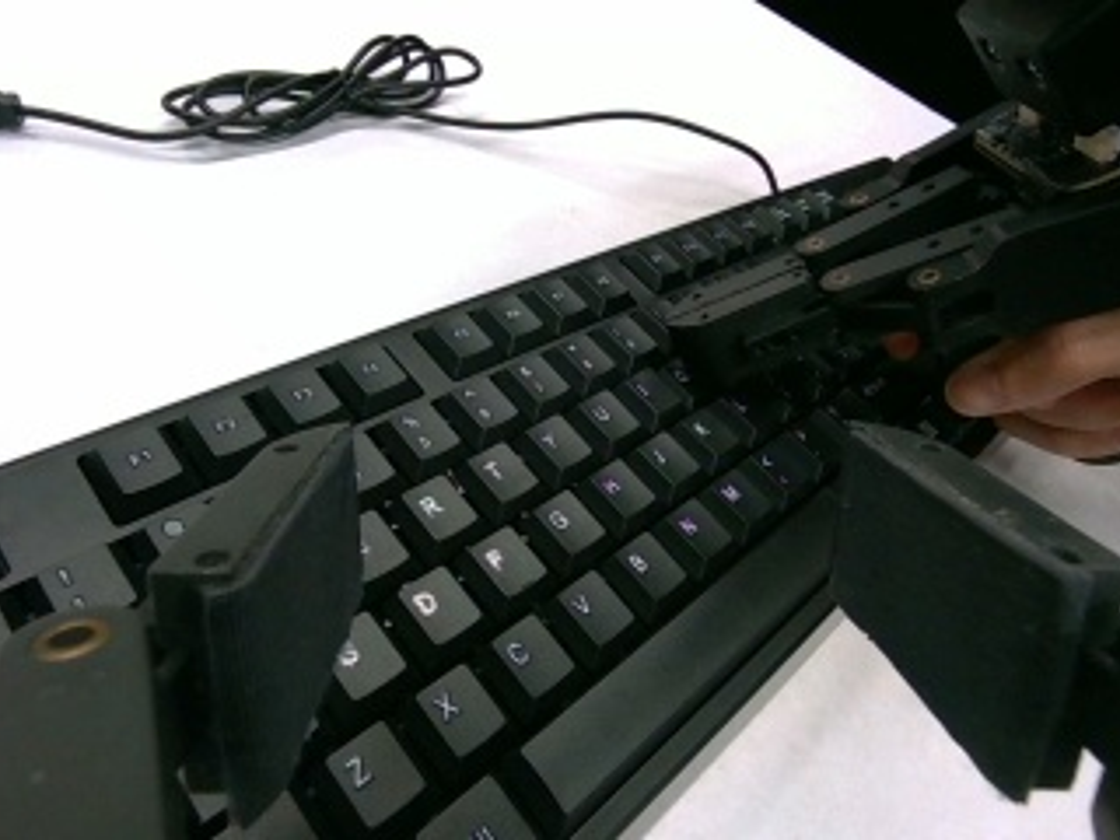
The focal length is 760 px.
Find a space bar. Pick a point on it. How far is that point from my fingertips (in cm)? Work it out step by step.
Where the fingertips would meet: pixel (603, 470), depth ≈ 11.4 cm
Space bar: pixel (579, 761), depth ≈ 14.4 cm
Forward = object depth − fingertip depth = 14.4 − 11.4 = 3.0 cm
Right of the fingertips ≈ -0.2 cm
Down from the fingertips ≈ 5.7 cm
Straight-line distance = √(forward² + right² + down²) = √(3.0² + (-0.2)² + 5.7²) = 6.4 cm
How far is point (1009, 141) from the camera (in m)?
0.205
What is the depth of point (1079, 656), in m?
0.068
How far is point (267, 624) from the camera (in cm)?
7.2
